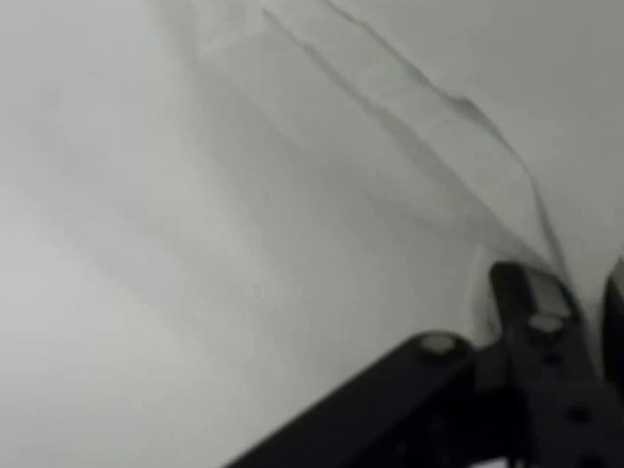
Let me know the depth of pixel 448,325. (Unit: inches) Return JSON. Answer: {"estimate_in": 12.2}
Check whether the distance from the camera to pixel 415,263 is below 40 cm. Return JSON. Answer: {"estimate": true}
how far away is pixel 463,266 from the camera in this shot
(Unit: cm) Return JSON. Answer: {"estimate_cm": 30.1}
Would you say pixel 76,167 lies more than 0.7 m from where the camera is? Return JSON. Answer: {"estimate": false}
